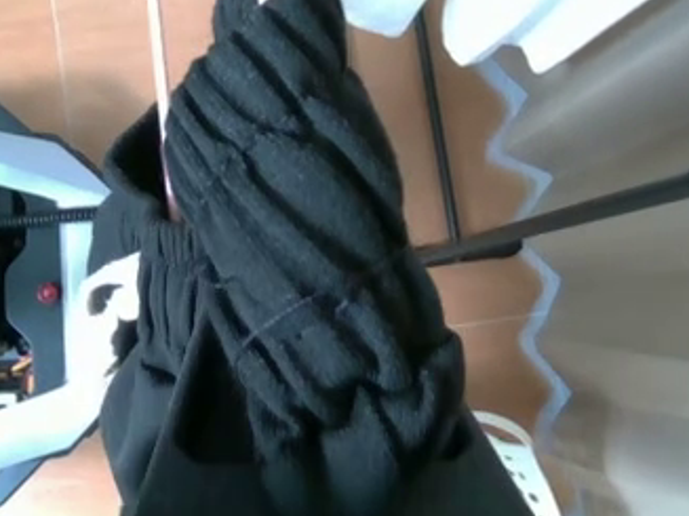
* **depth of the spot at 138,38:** 1.17 meters
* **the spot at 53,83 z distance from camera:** 1.13 meters
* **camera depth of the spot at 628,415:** 1.22 meters
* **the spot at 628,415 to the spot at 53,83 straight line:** 1.14 meters
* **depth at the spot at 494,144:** 1.31 meters
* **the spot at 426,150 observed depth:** 1.29 meters
